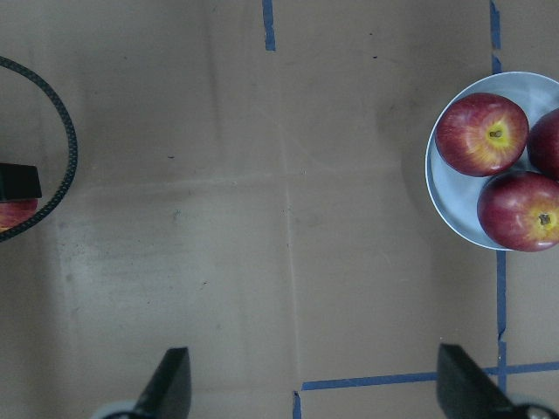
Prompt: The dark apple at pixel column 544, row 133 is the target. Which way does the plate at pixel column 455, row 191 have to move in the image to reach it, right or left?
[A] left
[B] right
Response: [B] right

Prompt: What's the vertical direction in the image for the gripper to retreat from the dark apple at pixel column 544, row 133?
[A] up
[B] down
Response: [B] down

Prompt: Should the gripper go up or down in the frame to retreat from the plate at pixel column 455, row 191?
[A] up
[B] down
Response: [B] down

